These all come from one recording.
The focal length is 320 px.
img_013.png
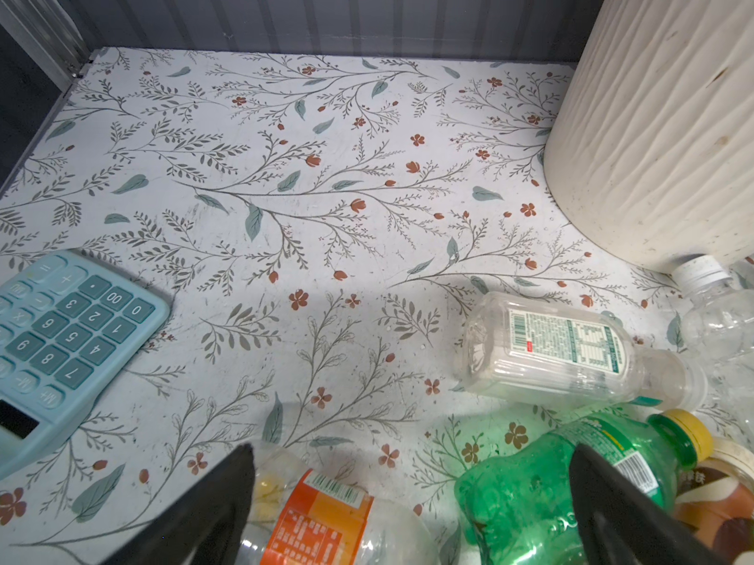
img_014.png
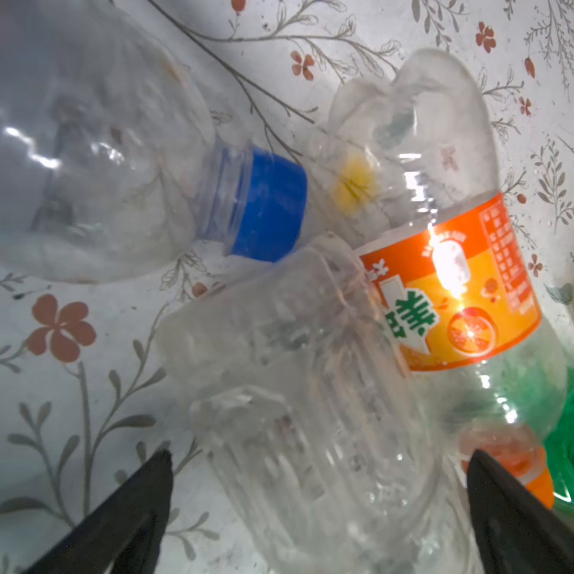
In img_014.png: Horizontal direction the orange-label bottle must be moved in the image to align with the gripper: left.
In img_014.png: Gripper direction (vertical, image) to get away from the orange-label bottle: down.
